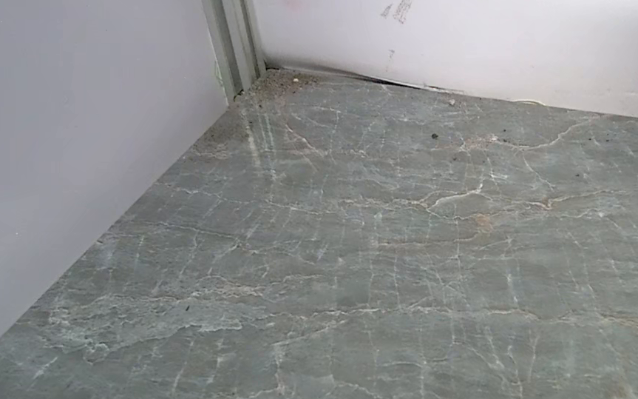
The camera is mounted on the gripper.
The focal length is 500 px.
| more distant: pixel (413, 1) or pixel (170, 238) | pixel (413, 1) |
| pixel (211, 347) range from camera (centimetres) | 26.3 |
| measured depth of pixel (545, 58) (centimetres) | 39.8 |
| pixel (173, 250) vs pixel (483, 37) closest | pixel (173, 250) |
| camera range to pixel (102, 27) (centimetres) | 39.5 |
